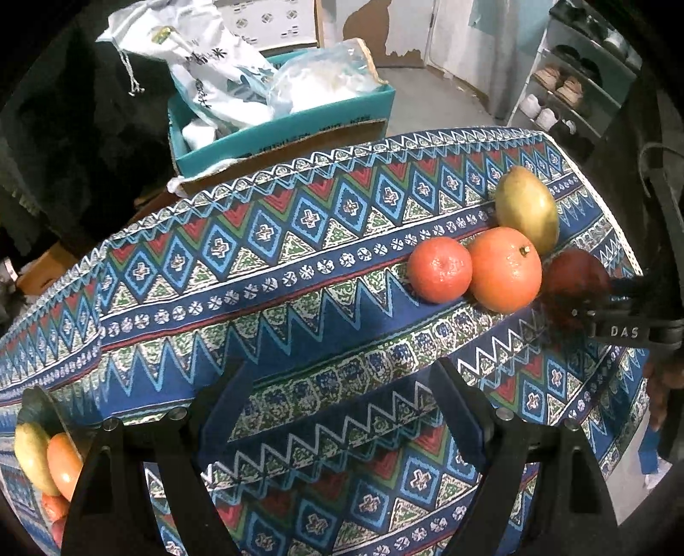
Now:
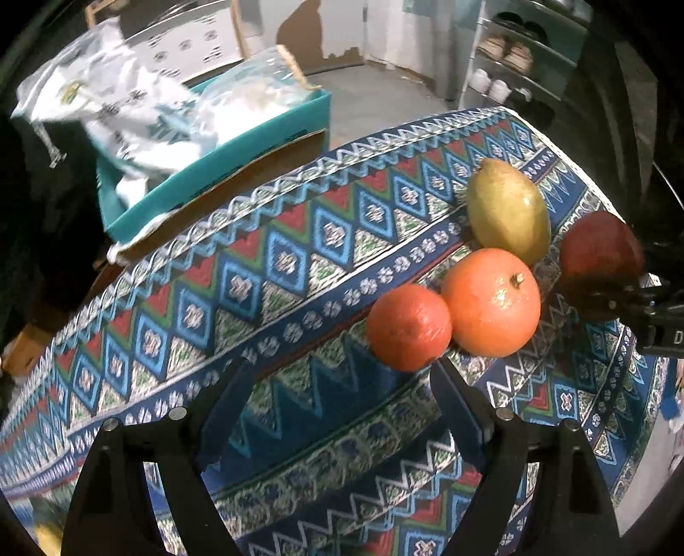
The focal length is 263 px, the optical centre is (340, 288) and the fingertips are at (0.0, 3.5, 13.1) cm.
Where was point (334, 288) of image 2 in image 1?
[385, 234]
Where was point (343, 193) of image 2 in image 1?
[402, 168]
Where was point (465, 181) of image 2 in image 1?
[497, 183]
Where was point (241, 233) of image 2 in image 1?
[318, 178]
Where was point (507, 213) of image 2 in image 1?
[524, 206]
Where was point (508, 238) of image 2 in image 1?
[523, 226]
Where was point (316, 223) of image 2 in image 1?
[379, 184]
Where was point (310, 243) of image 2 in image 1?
[372, 197]
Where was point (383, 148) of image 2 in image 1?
[437, 142]
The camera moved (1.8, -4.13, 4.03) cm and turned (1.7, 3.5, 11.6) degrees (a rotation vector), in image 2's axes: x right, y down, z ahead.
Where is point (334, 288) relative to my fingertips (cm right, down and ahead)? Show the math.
In image 1: (385, 234)
Lens distortion: small
With the camera's turn undone = (385, 234) rotated by (-1.7, -3.5, -11.6) degrees = (358, 236)
Parallax in y = 236 - 288 = -52 px
Pixels from centre = 236 - 288 = -52 px
Depth = (focal length * move down - pixels from centre * move ahead) / parallax = (263 * (-4.13) - (-52) * 4.03) / (-52) = (-1086.19 - (-209.56)) / (-52) = -876.63 / (-52) = 16.9 cm
Right of the camera = (x - centre x) * depth / focal length = (334 - 340) * 16.9 / 263 = -0.4 cm
Down from the camera = (y - centre y) * depth / focal length = (288 - 288) * 16.9 / 263 = 0.0 cm
From the fingertips = (right, down, depth) - fingertips = (-0.4, 0.0, 16.9) - (0.0, 3.5, 13.1) = (-0.4, -3.5, 3.8) cm
Between the fingers? no
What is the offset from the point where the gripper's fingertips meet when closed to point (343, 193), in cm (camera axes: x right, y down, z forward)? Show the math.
In image 1: (402, 168)
Lens distortion: too large to triangulate
Depth by eye ~ 18.1 cm
Right of the camera ~ 0.3 cm
Down from the camera ~ -6.9 cm
From the fingertips = (right, down, depth) - fingertips = (0.3, -6.9, 18.1) - (0.0, 3.5, 13.1) = (0.3, -10.4, 5.0) cm
Between the fingers? no
